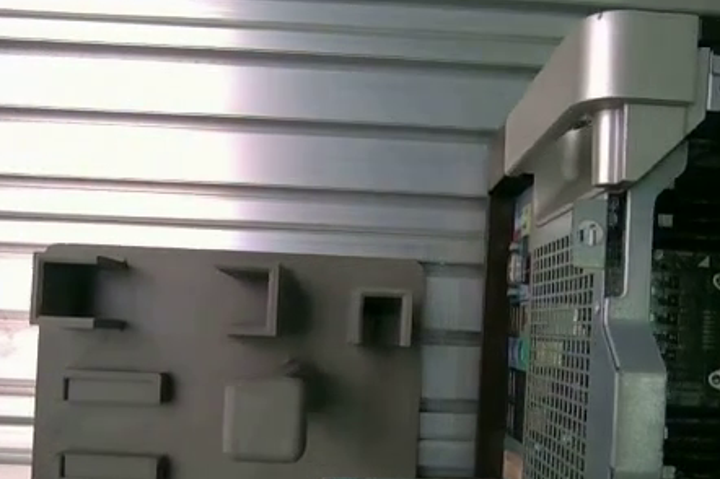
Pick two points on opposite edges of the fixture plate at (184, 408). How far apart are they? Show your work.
Physical span ≈ 21.8 cm
Opposite edges: (34, 427), (417, 436)
Apparent span = √((417 − 34)² + (436 − 427)²) = 383 px
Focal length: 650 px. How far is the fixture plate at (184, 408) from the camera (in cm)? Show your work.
Depth = focal length × physical span ÷ apparent span = 650 × 21.8 ÷ 383 = 37.0 cm
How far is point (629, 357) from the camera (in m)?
0.213
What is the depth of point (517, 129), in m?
0.301
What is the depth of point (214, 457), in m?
0.367
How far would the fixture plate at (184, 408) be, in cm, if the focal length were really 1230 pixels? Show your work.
Depth = focal length × physical span ÷ apparent span = 1230 × 21.8 ÷ 383 = 70.0 cm
